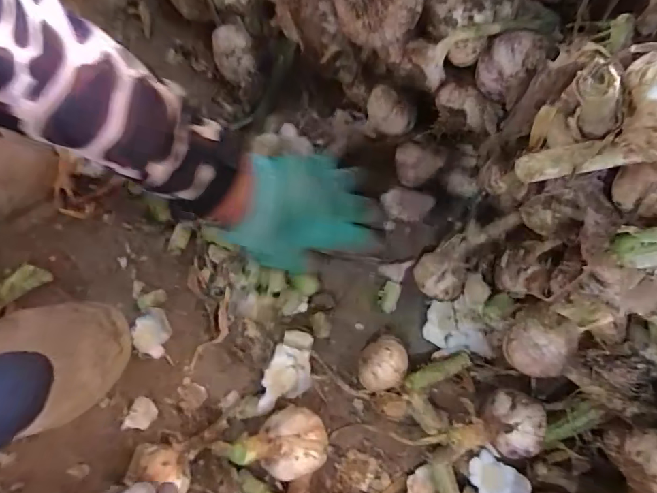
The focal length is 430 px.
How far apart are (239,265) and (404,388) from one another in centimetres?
17.9

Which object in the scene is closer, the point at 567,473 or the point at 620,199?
the point at 620,199

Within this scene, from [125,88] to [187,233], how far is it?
194 millimetres

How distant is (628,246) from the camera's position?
0.657ft

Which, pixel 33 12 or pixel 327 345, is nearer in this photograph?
pixel 33 12

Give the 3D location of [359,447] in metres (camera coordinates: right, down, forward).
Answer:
(0.027, 0.171, 0.365)

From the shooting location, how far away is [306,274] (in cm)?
38.3

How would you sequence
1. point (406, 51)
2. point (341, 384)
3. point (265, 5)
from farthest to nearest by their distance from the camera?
point (265, 5) > point (341, 384) > point (406, 51)

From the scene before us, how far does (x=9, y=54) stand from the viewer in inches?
8.02

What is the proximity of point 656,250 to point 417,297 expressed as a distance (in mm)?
208

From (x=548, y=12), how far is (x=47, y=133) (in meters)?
0.309

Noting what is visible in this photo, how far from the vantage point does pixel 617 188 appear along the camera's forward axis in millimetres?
208

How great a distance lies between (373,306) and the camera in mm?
390

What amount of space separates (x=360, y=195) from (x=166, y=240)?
19.7 centimetres

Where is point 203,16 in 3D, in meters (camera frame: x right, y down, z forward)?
(-0.128, -0.239, 0.462)

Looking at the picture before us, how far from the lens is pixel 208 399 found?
389 mm

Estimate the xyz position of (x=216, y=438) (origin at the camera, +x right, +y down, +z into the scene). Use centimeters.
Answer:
(-9.3, 16.2, 37.5)

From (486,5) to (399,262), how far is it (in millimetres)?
209

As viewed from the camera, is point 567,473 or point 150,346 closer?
point 567,473

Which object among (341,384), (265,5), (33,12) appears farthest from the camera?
(265,5)

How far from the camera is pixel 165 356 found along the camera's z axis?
0.404 meters

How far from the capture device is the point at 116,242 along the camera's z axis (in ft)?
1.428

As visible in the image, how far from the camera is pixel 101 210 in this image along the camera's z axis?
445 millimetres
